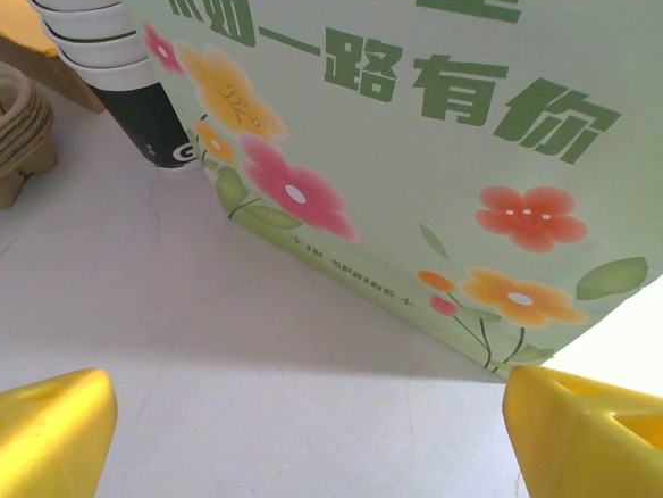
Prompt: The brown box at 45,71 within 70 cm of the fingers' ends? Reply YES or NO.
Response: YES

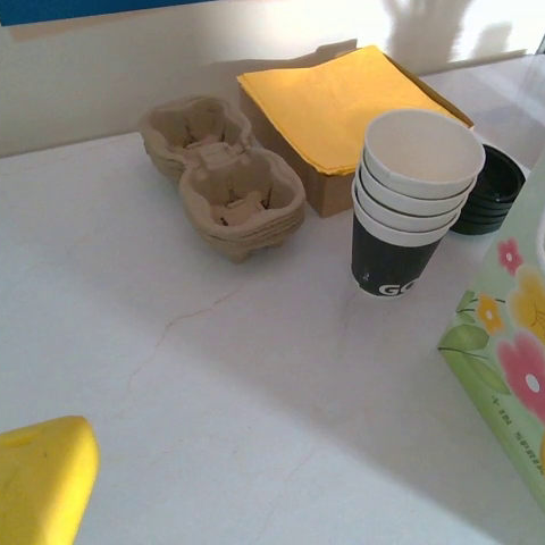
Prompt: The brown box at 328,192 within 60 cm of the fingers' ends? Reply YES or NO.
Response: YES

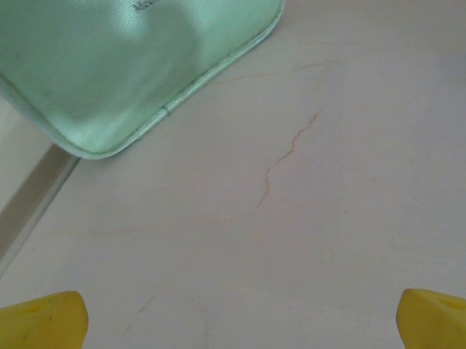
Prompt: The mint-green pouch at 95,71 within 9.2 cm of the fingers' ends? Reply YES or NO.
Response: NO

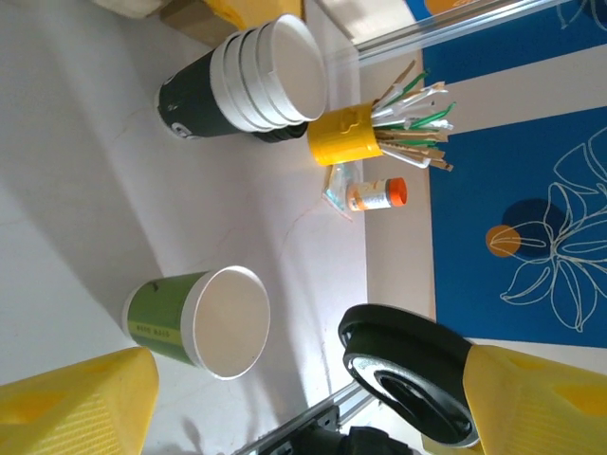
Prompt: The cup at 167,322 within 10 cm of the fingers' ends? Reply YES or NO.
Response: NO

